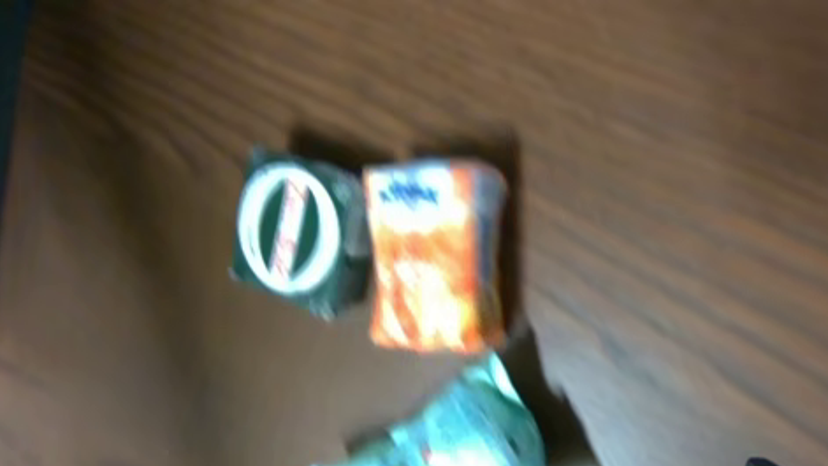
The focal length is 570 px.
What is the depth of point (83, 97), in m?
0.336
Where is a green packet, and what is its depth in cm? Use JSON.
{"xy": [301, 245], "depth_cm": 25.6}
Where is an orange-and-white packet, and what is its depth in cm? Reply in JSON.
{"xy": [433, 199], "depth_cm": 22.2}
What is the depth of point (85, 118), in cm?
33.8
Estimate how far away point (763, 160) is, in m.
0.203
